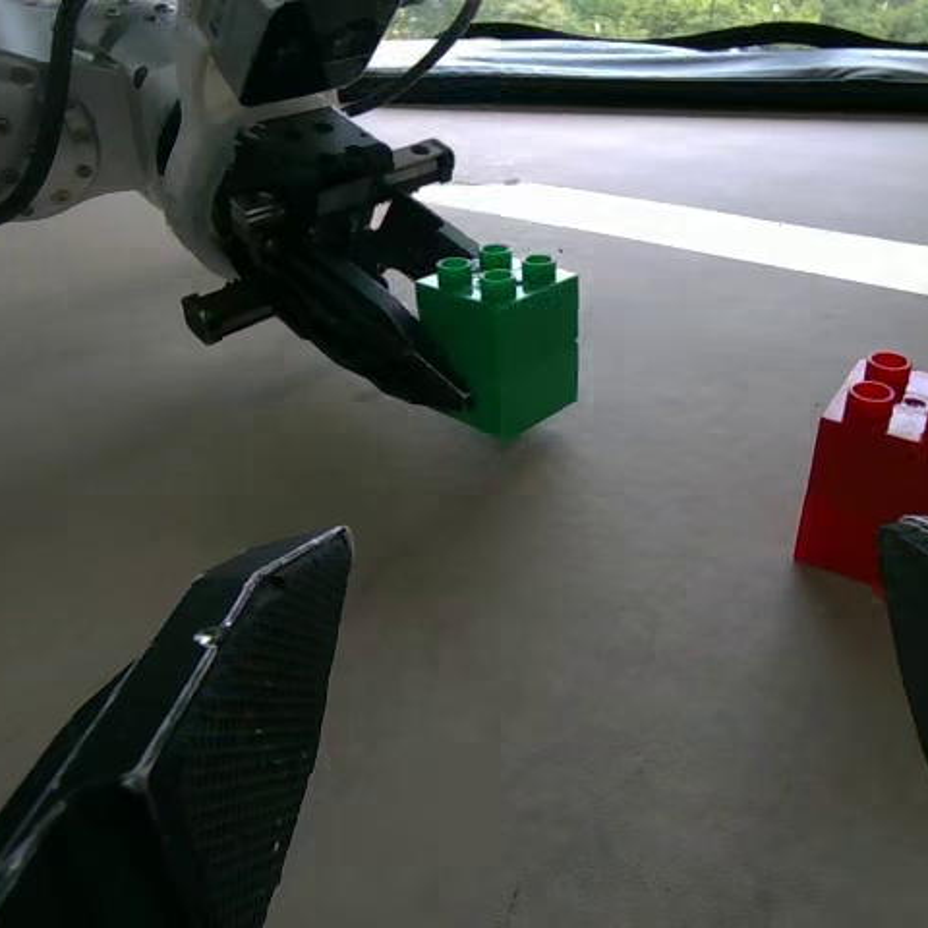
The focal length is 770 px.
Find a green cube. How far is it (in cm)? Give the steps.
Location: (499, 314)
Edge pixels: (480, 253), (546, 416)
Span in the image = sqrt((546 - 480)^2 + (416 - 253)^2) = 176 px
True span ≈ 4.9 cm
Distance from the camera = focal length * true span / span in the image = 770 * 4.9 / 176 = 21.4 cm
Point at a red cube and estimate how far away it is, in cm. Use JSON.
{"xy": [903, 439], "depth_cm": 15.6}
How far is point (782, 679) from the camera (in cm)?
14.9
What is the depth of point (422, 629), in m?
0.161
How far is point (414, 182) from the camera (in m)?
0.249
